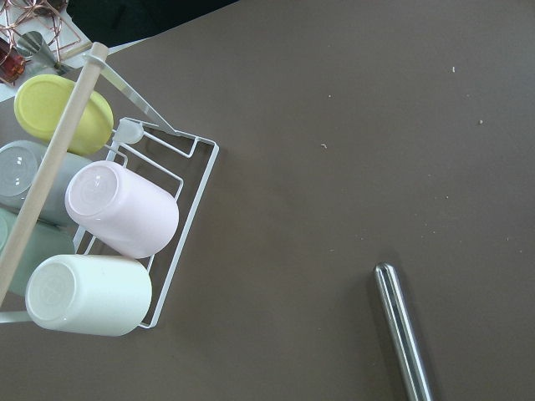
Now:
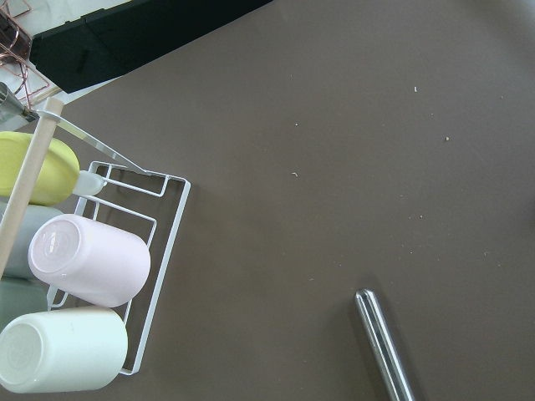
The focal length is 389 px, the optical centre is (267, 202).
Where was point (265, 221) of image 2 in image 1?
[290, 190]
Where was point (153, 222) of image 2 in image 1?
[180, 182]
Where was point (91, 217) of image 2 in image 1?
hidden
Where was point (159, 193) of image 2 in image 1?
[188, 154]
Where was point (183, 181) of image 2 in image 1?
[212, 144]
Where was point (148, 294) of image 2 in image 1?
[170, 252]
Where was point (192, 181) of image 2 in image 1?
[221, 145]
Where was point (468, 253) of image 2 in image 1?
[491, 237]
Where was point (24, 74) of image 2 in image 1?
[57, 28]
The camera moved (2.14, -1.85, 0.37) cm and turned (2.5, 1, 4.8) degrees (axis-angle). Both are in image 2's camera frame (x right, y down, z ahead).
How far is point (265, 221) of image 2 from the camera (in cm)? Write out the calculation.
Same point in image 1: (290, 190)
Lens distortion: small
Corrected for the turn = (290, 190) rotated by (-2.5, -1, -4.8) degrees = (283, 205)
Disparity in x = 283 - 265 = 18 px
Pixels from centre = 283 - 267 = 16 px
Depth = (focal length × move right - pixels from centre × move ahead) / disparity = (389 × 2.14 - 16 × 0.37) / 18 = (832.46 - 5.92) / 18 = 826.54 / 18 = 45.9 cm
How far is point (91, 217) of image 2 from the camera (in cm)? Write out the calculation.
Same point in image 1: hidden, so can't triangulate
Depth ≈ 48.7 cm
